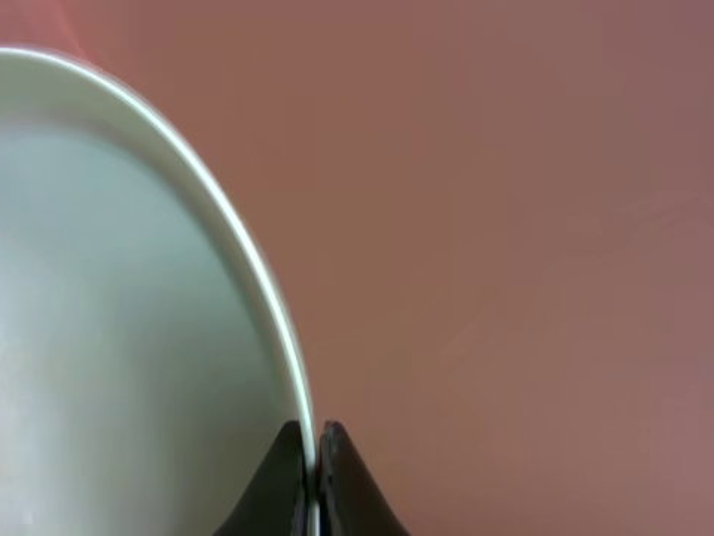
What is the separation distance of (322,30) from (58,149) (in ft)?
1.04

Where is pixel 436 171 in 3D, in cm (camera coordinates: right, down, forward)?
(6.3, -7.8, 39.8)

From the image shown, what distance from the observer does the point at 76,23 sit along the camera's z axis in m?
0.43

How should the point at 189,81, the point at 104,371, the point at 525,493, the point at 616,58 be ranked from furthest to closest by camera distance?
the point at 525,493
the point at 189,81
the point at 616,58
the point at 104,371

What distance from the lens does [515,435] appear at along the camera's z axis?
0.48 metres

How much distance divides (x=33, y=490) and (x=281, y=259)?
1.207 feet

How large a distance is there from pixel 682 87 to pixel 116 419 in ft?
1.21

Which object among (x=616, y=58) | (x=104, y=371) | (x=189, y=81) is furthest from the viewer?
(x=189, y=81)

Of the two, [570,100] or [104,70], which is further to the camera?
[104,70]

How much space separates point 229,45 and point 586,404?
0.43 meters

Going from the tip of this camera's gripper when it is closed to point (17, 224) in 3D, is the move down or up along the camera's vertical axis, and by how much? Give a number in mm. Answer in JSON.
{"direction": "up", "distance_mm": 46}

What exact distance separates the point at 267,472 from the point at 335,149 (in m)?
0.37

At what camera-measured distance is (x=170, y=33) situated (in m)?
0.41

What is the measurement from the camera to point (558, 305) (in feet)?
1.36

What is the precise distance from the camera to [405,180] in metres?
0.41

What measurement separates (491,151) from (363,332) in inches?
8.34

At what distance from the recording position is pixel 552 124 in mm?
349

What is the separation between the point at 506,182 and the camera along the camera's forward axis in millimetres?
385

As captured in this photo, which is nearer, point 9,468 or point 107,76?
point 9,468

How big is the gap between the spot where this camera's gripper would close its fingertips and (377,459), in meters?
0.48

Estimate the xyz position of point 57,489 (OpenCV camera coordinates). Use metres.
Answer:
(-0.077, 0.057, 0.116)

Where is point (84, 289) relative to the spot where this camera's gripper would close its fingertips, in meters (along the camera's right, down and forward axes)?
(-0.057, -0.029, 0.016)

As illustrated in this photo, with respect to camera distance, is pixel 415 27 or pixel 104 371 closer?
pixel 104 371

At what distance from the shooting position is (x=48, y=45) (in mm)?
403

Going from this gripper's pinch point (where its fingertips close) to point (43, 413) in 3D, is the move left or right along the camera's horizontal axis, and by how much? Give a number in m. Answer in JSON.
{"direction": "left", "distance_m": 0.072}

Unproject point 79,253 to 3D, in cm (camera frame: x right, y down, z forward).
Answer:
(-6.6, -0.3, 10.9)

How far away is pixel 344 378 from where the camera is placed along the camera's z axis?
51.9cm
